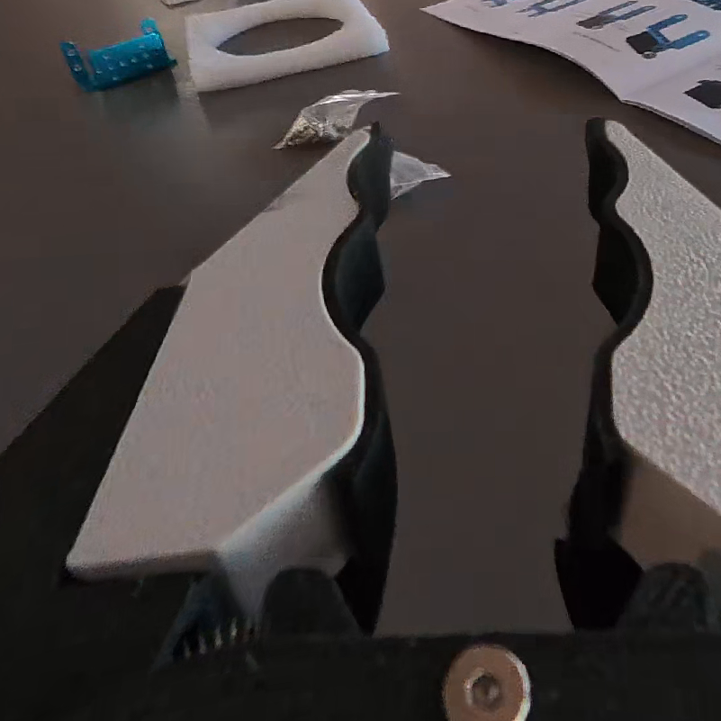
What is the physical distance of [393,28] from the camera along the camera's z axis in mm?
456

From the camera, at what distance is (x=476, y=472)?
8.13 inches

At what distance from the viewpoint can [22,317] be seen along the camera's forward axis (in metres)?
0.302

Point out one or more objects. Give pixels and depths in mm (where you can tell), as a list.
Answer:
- blue perforated metal bracket (117, 54): 446 mm
- white foam block (285, 40)

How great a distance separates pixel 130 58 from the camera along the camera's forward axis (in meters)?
0.450

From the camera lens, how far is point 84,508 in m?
0.077

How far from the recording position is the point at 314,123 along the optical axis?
1.152ft

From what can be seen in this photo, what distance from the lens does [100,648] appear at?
0.223 ft

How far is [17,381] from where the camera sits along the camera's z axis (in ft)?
0.904
